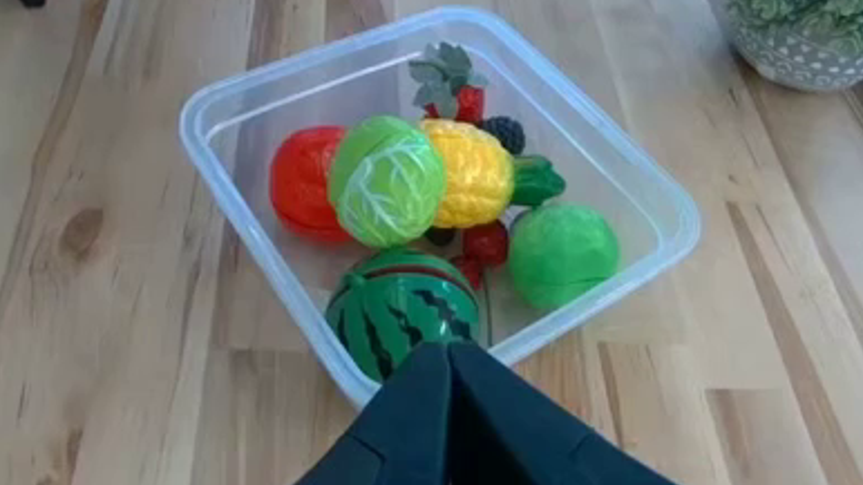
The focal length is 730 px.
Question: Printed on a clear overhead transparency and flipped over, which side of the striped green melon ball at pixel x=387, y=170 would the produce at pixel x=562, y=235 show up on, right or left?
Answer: left

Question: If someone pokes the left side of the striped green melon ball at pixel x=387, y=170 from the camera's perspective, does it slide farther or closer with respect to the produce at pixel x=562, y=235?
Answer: closer

